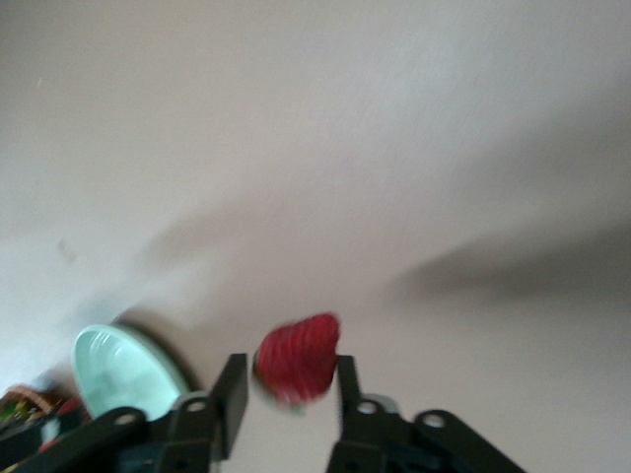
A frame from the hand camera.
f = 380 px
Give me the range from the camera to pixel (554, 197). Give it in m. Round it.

Approximately 0.20m

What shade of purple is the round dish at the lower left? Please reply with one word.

Mint

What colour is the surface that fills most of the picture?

It is a pale off-white or beige.

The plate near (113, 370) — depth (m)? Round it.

Approximately 0.48m

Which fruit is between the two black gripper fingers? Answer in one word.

Strawberry

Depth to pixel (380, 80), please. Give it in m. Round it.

Approximately 0.23m

